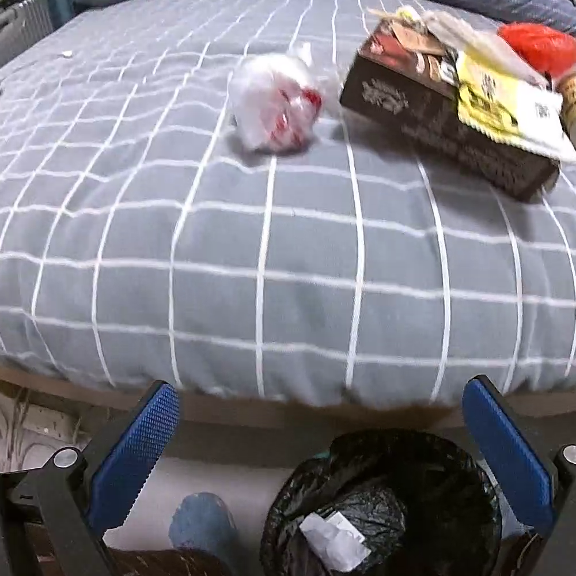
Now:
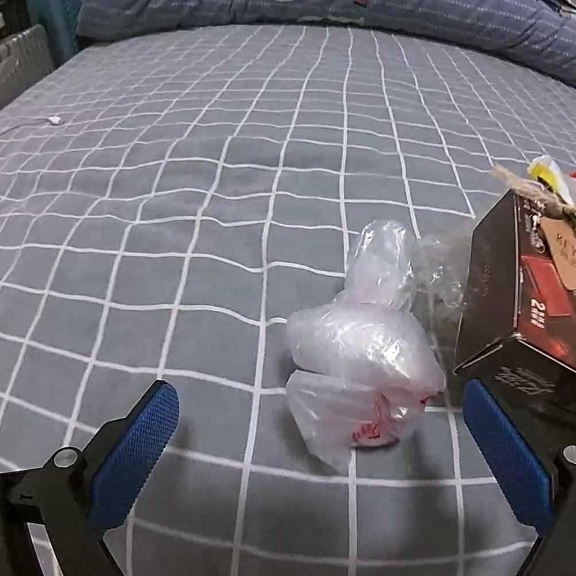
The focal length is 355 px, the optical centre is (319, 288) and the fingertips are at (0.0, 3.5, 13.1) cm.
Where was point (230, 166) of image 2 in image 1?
[208, 57]
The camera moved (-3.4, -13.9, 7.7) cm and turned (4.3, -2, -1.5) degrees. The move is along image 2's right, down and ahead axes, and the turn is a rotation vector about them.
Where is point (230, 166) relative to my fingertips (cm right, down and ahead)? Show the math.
Same point in image 1: (208, 57)
Lens distortion: too large to triangulate
Estimated depth ≈ 26.4 cm
Right of the camera ≈ -7.1 cm
Down from the camera ≈ -9.7 cm
From the fingertips = (right, down, depth) - fingertips = (-7.1, -9.7, 26.4) - (0.0, 3.5, 13.1) = (-7.1, -13.2, 13.3) cm
Is that point where the fingertips would close? no
